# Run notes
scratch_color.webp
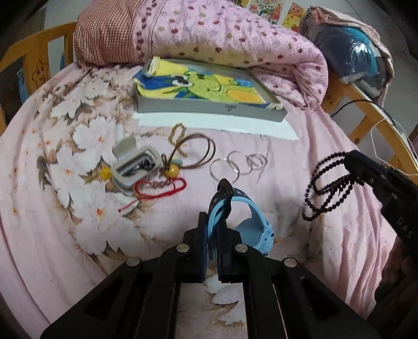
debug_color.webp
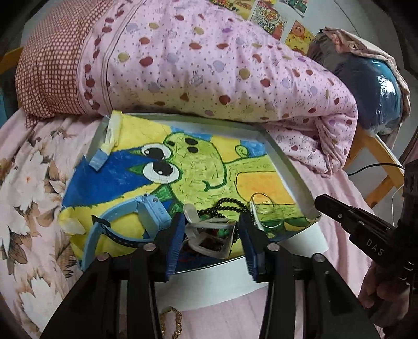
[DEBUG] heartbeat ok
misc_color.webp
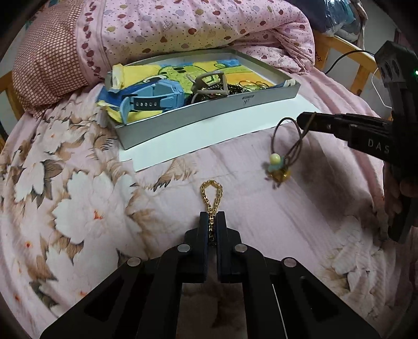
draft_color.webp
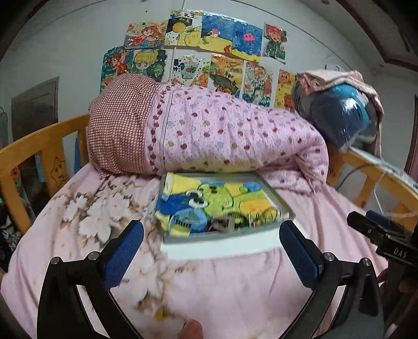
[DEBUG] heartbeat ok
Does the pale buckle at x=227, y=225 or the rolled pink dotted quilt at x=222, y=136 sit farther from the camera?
rolled pink dotted quilt
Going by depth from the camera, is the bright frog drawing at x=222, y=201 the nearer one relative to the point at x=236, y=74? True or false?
True.
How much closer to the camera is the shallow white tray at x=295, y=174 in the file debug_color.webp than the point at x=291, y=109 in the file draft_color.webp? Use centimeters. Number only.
96.4
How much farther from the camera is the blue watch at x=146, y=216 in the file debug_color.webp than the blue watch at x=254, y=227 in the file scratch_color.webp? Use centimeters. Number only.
2.6
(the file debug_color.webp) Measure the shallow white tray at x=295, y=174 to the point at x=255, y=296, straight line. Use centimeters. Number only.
23.7
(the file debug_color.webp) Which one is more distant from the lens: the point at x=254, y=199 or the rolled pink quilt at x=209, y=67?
point at x=254, y=199
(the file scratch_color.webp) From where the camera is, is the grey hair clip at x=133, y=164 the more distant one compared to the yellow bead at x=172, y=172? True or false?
False.
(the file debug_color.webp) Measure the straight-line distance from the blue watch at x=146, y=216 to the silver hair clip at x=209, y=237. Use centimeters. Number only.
6.9
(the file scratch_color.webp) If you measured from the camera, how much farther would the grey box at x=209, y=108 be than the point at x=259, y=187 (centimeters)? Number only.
6.7
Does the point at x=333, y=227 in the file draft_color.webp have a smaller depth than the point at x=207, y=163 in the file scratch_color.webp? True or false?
False.
